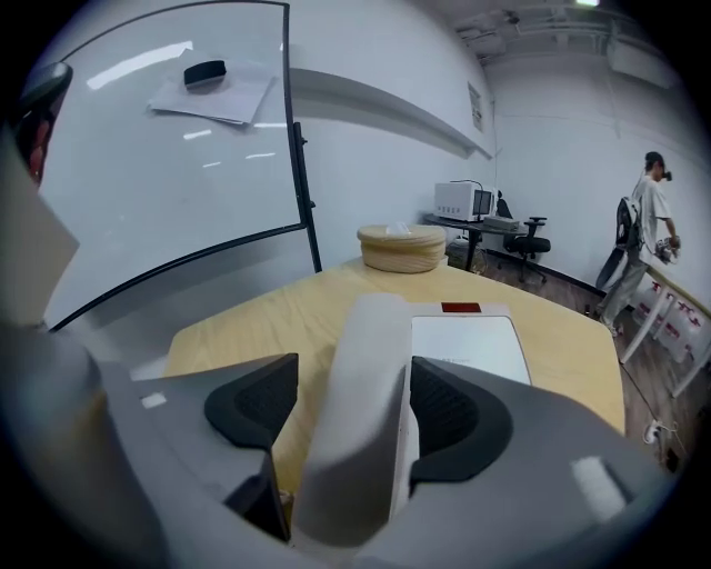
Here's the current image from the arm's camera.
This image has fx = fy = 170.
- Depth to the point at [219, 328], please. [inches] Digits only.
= 10.8
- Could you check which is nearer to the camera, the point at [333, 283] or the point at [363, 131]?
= point at [333, 283]
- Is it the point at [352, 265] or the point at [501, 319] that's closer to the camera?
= point at [501, 319]
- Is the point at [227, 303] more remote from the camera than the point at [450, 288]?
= yes
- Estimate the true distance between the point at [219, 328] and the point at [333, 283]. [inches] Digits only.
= 10.2
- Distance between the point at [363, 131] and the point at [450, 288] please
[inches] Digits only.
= 39.9
